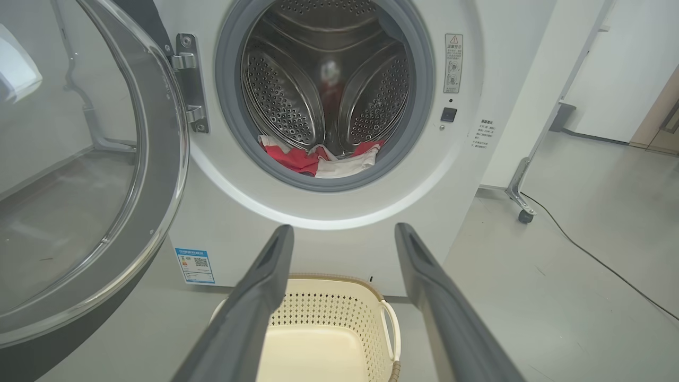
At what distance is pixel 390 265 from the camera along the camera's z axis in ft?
1.941

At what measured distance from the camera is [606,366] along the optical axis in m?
0.577

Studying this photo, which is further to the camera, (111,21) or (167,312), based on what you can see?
(167,312)

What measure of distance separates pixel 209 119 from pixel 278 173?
14.0 cm

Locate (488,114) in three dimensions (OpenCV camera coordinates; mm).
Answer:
(242, -147, 417)

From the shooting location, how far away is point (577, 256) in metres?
0.931

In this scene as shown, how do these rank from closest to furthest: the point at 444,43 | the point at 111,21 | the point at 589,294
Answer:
the point at 111,21, the point at 444,43, the point at 589,294

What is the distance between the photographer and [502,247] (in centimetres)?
93.2

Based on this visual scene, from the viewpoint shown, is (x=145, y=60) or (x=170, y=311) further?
(x=170, y=311)

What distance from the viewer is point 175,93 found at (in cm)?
24.9

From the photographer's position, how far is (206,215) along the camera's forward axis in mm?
484

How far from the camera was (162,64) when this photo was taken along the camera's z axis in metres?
0.237

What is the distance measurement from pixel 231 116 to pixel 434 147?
348mm

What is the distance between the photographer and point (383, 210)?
531 millimetres

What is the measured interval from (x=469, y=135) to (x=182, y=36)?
46.1cm

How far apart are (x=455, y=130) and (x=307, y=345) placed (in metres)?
0.505

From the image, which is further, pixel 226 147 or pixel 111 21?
pixel 226 147

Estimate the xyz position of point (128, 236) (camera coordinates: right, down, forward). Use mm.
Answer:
(-244, 37, 291)

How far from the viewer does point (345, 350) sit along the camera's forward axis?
1.786ft

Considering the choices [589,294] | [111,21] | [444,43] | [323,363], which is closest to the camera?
[111,21]

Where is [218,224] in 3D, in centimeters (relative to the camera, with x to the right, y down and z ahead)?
(-23.4, 3.9, 49.5)

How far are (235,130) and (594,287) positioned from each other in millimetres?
1135

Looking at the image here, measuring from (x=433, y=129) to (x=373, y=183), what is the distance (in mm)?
143
